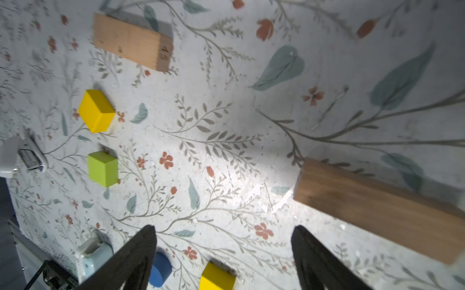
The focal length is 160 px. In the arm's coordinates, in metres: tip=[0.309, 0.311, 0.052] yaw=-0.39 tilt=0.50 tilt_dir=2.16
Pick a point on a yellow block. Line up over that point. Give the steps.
Yellow block: at (215, 279)
Going straight down, the gripper lands at: (244, 197)
Error right in the picture ~ -0.023 m
Error up in the picture ~ -0.079 m
Picture right, in the arm's axes = (cos(yaw), sin(yaw)) = (cos(-0.39), sin(-0.39)) = (0.925, -0.380)
Picture up, in the arm's axes = (-sin(yaw), cos(yaw)) = (0.380, 0.925)
Move = error right * picture right + error up * picture up = -0.023 * (0.925, -0.380) + (-0.079) * (0.380, 0.925) = (-0.051, -0.064) m
Target = tip + move = (0.309, 0.311) + (-0.051, -0.064) = (0.258, 0.247) m
Length of the move = sqrt((-0.051)**2 + (-0.064)**2) = 0.082 m
Lined up before moving (within 0.02 m)? 0.082 >= 0.02, so no
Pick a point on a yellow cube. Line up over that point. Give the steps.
Yellow cube: at (96, 109)
Going straight down, the gripper lands at: (244, 197)
Error right in the picture ~ -0.149 m
Error up in the picture ~ 0.066 m
Picture right, in the arm's axes = (cos(yaw), sin(yaw)) = (cos(-0.39), sin(-0.39)) = (0.925, -0.380)
Picture up, in the arm's axes = (-sin(yaw), cos(yaw)) = (0.380, 0.925)
Move = error right * picture right + error up * picture up = -0.149 * (0.925, -0.380) + 0.066 * (0.380, 0.925) = (-0.113, 0.118) m
Target = tip + move = (0.309, 0.311) + (-0.113, 0.118) = (0.196, 0.429) m
Length of the move = sqrt((-0.113)**2 + 0.118**2) = 0.163 m
Lined up before moving (within 0.02 m)? 0.163 >= 0.02, so no
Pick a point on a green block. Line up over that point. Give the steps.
Green block: at (102, 163)
Going straight down, the gripper lands at: (244, 197)
Error right in the picture ~ -0.155 m
Error up in the picture ~ 0.011 m
Picture right, in the arm's axes = (cos(yaw), sin(yaw)) = (cos(-0.39), sin(-0.39)) = (0.925, -0.380)
Picture up, in the arm's axes = (-sin(yaw), cos(yaw)) = (0.380, 0.925)
Move = error right * picture right + error up * picture up = -0.155 * (0.925, -0.380) + 0.011 * (0.380, 0.925) = (-0.139, 0.069) m
Target = tip + move = (0.309, 0.311) + (-0.139, 0.069) = (0.170, 0.380) m
Length of the move = sqrt((-0.139)**2 + 0.069**2) = 0.155 m
Lined up before moving (within 0.02 m)? 0.155 >= 0.02, so no
